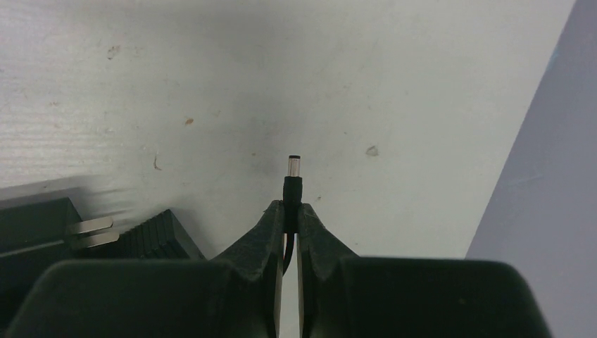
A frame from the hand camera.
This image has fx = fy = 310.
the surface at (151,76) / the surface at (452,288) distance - 0.155 m
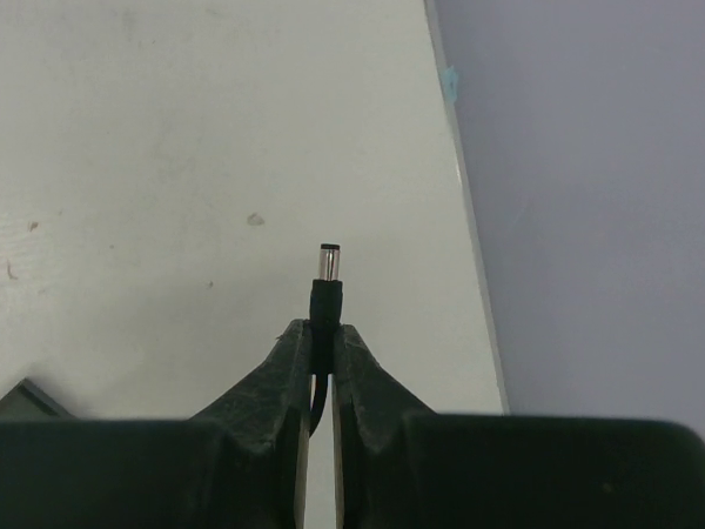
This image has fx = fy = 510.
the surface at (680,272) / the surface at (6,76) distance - 0.427 m
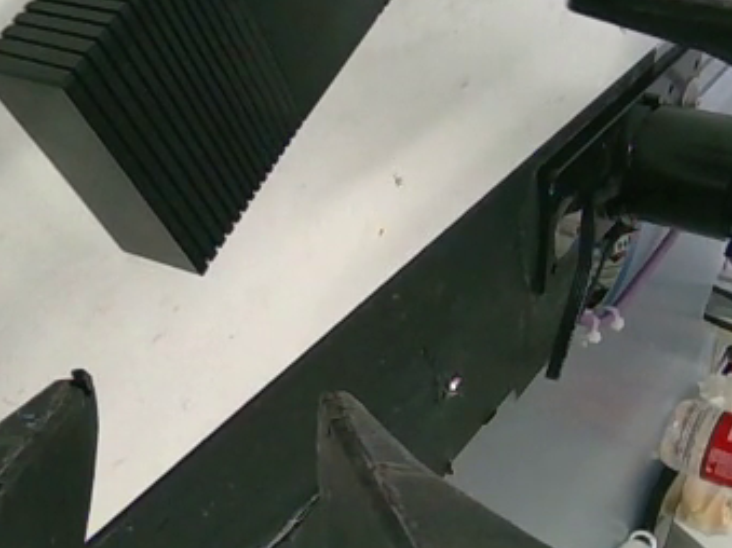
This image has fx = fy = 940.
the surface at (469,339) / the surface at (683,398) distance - 0.500 m
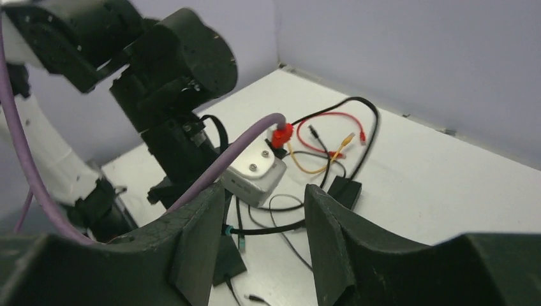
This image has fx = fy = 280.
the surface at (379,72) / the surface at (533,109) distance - 0.354 m
